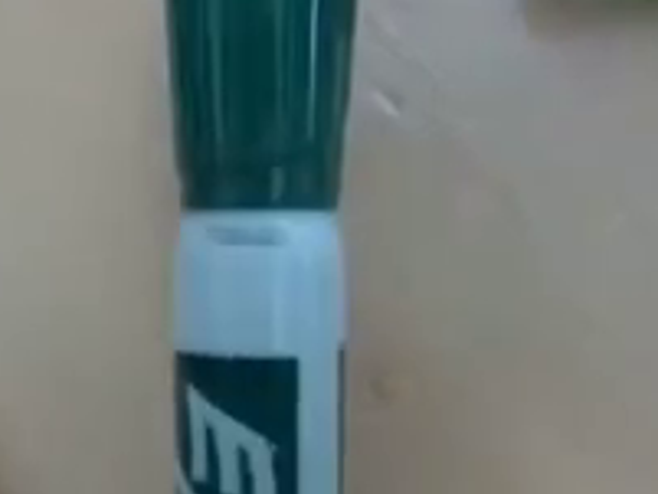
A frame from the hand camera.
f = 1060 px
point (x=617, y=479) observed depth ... 5 in
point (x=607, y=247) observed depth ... 5 in
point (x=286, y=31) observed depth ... 4 in
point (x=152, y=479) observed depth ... 5 in
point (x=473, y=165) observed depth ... 5 in
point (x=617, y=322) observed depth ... 5 in
